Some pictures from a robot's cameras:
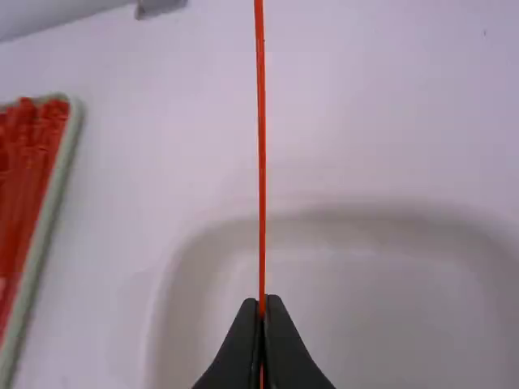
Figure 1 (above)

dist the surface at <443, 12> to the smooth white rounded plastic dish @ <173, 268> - 0.259 m
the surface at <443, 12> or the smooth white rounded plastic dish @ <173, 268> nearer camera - the smooth white rounded plastic dish @ <173, 268>
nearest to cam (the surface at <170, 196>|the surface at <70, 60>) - the surface at <170, 196>
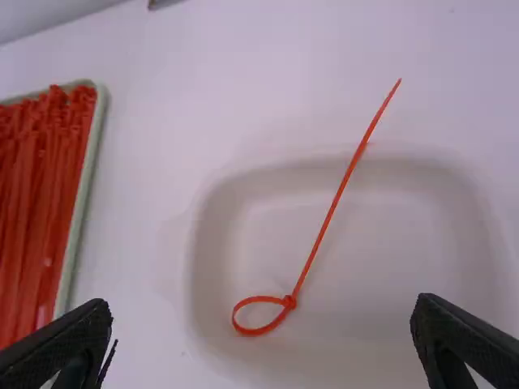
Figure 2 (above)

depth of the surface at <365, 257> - 0.217 m
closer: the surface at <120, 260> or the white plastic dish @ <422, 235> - the white plastic dish @ <422, 235>
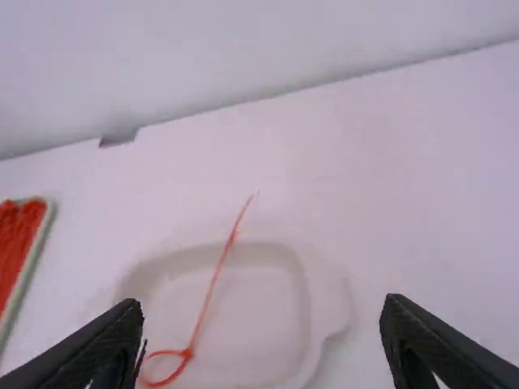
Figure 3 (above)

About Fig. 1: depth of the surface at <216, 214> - 0.231 m
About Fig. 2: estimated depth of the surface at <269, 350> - 0.214 m
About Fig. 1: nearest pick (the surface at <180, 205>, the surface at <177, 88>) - the surface at <180, 205>
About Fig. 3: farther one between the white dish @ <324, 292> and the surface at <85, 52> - the surface at <85, 52>
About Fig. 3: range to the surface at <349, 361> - 0.263 m
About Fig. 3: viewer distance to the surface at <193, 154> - 0.460 m
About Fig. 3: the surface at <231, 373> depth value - 0.272 m
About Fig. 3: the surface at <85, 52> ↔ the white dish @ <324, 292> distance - 0.447 m
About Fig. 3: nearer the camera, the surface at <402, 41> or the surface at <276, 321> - the surface at <276, 321>
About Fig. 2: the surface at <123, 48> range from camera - 0.375 m
